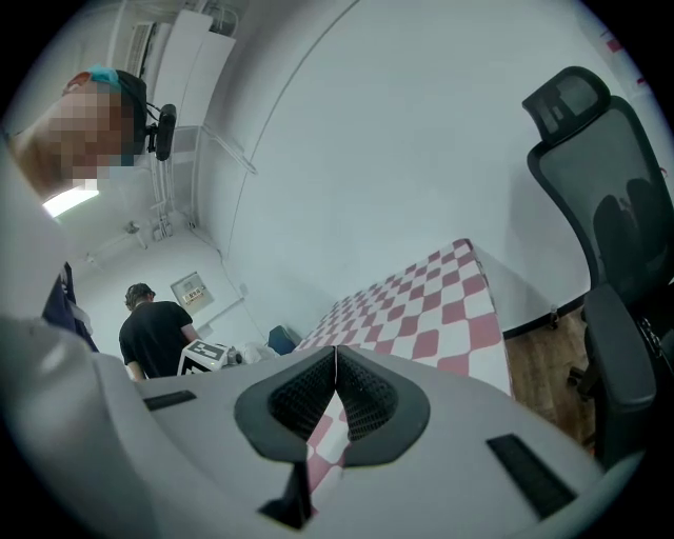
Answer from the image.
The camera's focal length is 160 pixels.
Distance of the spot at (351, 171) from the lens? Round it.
78 centimetres, roughly.
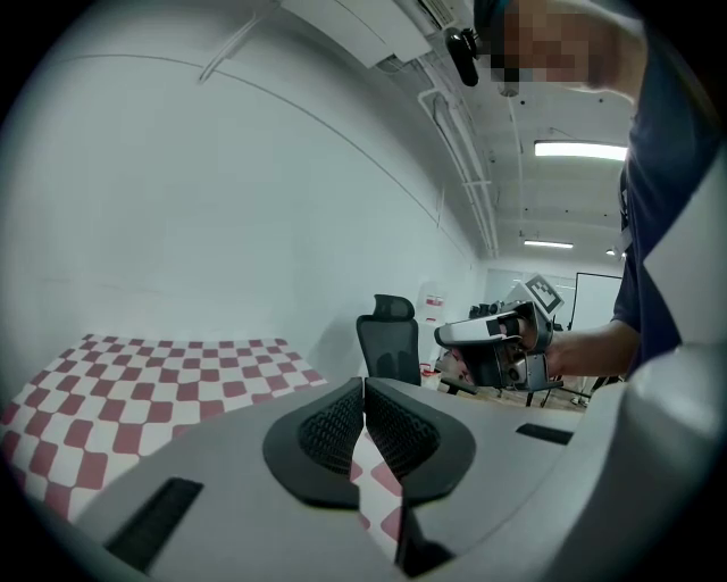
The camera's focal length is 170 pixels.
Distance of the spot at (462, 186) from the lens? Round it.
281 centimetres, roughly.
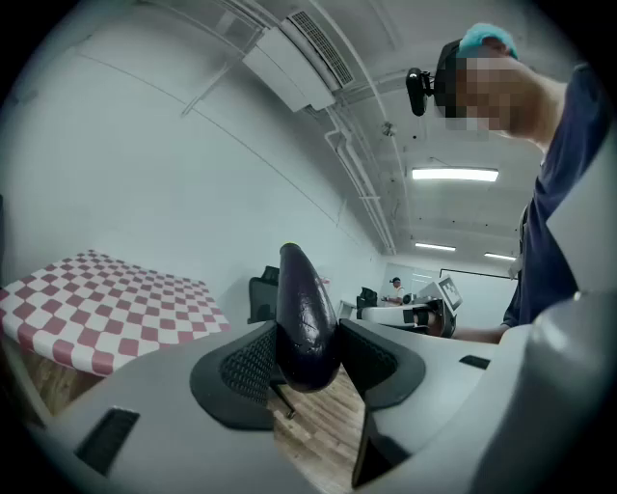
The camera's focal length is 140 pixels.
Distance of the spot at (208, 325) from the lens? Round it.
56 centimetres, roughly.
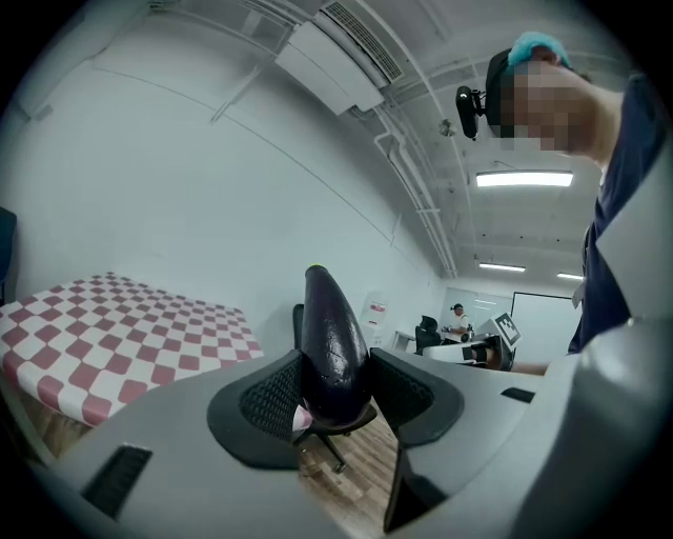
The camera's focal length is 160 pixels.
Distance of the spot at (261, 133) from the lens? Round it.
102 centimetres, roughly.
